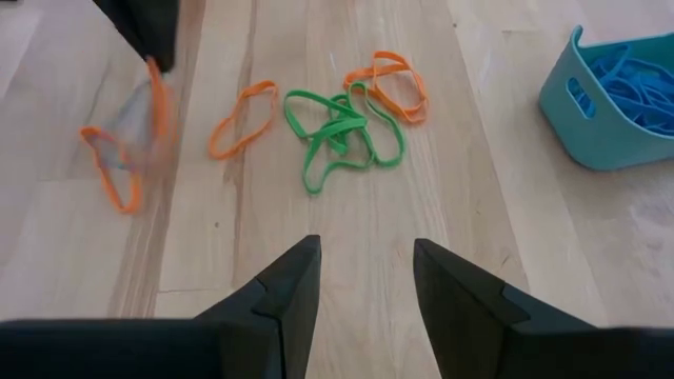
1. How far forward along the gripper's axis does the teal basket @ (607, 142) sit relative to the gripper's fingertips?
129 millimeters
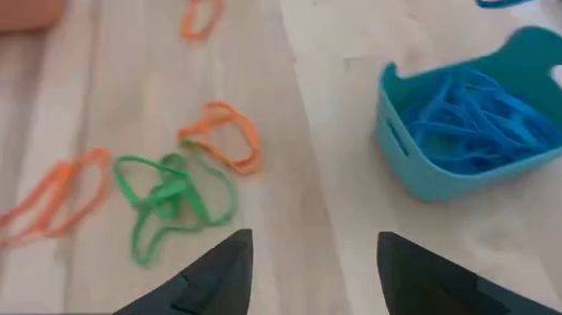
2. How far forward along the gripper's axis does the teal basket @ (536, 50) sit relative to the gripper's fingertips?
192 millimeters
